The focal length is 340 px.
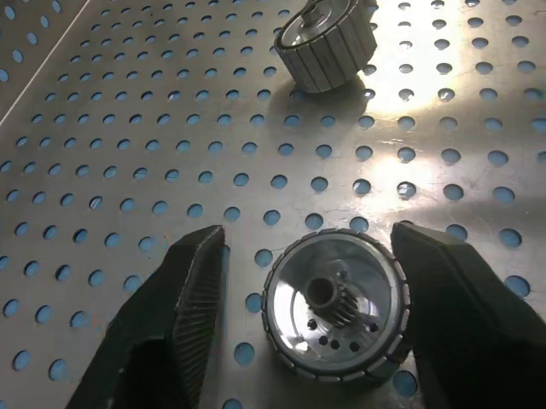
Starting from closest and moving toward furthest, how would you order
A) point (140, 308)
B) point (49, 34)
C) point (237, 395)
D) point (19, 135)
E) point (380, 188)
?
point (140, 308), point (237, 395), point (380, 188), point (19, 135), point (49, 34)

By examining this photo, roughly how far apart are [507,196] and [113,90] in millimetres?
169

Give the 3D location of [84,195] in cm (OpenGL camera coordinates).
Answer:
(-7.6, 0.4, -13.4)

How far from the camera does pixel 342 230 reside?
9.5 cm

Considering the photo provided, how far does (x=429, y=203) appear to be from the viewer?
4.21 inches

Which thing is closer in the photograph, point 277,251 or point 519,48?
point 277,251

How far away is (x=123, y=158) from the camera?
14.0 centimetres

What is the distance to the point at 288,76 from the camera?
0.478 feet

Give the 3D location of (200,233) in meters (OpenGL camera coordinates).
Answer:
(-0.023, -0.009, -0.105)

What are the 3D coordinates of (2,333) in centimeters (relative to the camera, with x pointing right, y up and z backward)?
(-9.1, -4.3, -11.1)

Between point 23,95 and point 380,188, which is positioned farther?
point 23,95

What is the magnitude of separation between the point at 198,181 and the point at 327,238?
0.056 m

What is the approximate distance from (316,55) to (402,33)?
52 mm

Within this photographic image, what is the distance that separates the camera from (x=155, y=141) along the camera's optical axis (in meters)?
0.142

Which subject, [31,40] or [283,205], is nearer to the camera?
[283,205]

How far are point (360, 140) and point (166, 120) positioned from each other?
8.3 centimetres

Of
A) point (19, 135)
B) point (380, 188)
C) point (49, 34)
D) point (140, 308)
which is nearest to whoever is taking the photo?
point (140, 308)

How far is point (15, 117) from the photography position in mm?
166

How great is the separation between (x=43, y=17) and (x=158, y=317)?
21.1cm

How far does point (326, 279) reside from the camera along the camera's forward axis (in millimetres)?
91

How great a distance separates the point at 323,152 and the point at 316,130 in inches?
0.42

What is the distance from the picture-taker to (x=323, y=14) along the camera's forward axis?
121mm

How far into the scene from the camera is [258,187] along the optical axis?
121 mm
